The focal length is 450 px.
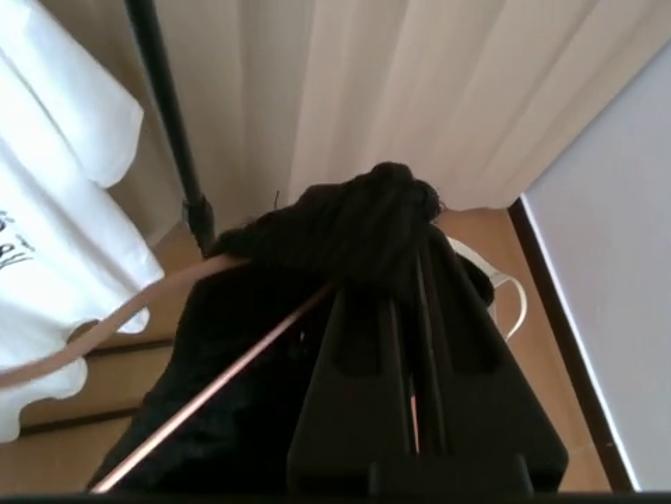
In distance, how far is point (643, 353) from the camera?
3.621 feet

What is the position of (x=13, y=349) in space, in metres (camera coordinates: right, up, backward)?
(-0.446, -0.135, -0.652)

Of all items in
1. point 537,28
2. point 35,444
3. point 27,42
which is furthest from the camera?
point 35,444

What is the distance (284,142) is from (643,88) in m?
0.903

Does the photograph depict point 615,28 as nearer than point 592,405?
Yes

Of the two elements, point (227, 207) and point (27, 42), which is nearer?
point (27, 42)

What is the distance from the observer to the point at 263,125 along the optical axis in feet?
3.388

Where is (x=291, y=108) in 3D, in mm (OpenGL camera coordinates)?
(-94, 311, -989)

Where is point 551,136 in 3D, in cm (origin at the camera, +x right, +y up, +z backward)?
(62.1, 33.2, -126.1)

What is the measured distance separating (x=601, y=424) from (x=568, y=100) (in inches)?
35.96

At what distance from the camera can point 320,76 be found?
3.006ft

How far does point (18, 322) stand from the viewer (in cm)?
67.8

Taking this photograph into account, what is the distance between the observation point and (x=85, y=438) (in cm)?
114.3

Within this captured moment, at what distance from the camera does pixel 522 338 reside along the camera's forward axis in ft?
4.593

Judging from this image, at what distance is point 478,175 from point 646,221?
1.582ft

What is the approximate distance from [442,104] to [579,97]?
380mm

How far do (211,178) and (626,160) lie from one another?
1.089 metres

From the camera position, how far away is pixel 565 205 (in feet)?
4.559

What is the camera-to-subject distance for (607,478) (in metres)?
1.230

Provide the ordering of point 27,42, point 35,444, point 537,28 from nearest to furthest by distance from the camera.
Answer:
point 27,42 → point 537,28 → point 35,444

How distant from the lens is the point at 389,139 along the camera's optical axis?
1148mm

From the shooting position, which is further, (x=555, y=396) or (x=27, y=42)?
(x=555, y=396)

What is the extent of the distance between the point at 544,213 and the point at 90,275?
134.9cm
